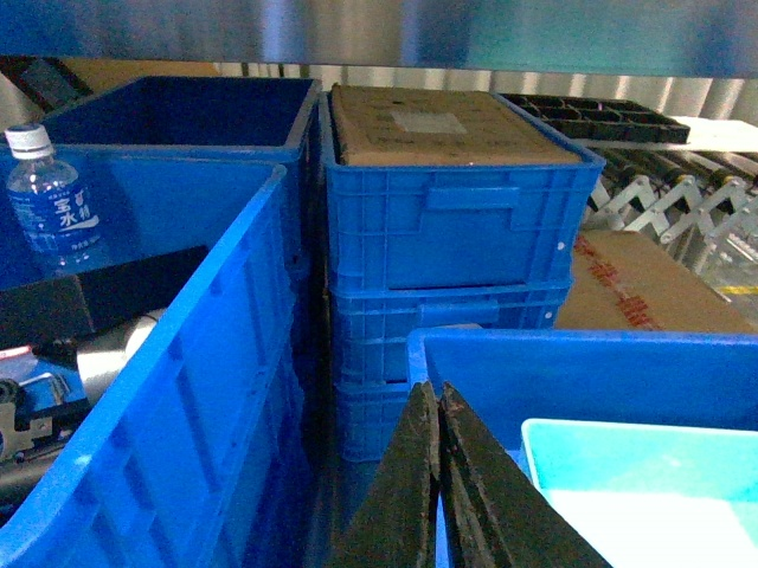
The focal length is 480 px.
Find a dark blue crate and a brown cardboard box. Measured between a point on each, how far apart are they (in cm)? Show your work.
Dark blue crate: at (411, 227), depth ≈ 55.2 cm
Brown cardboard box: at (387, 127), depth ≈ 66.1 cm
Gap across the image ≈ 15.7 cm
Depth gap = 66.1 - 55.2 = 10.9 cm
Total distance = √(gap across the image² + depth gap²) = √(15.7² + 10.9²) = 19.1 cm
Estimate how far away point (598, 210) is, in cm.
107.8
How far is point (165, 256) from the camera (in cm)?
45.2
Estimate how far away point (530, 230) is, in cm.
58.3
